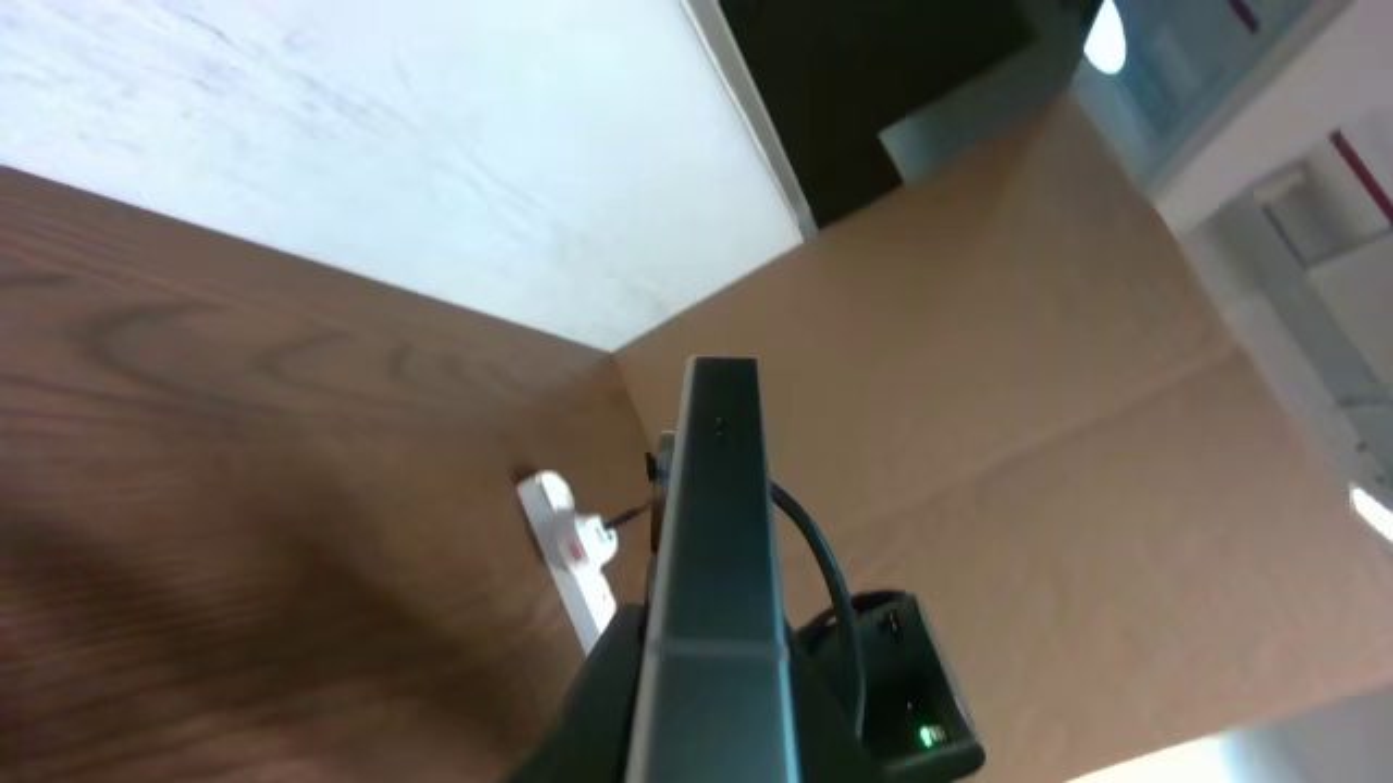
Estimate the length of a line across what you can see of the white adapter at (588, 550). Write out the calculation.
Actual span: about 6.7 cm
Endpoints: (550, 567), (616, 539)
Span in pixels = sqrt((616 - 550)^2 + (567 - 539)^2) = 72 px
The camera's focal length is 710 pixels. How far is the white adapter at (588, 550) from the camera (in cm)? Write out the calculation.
Distance = focal length * actual span / span in pixels = 710 * 6.7 / 72 = 66.1 cm
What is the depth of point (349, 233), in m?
0.564
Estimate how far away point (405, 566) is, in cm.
50.9
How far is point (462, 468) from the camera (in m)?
0.632
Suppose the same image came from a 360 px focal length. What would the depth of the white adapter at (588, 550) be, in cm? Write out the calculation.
Distance = focal length * actual span / span in pixels = 360 * 6.7 / 72 = 33.5 cm
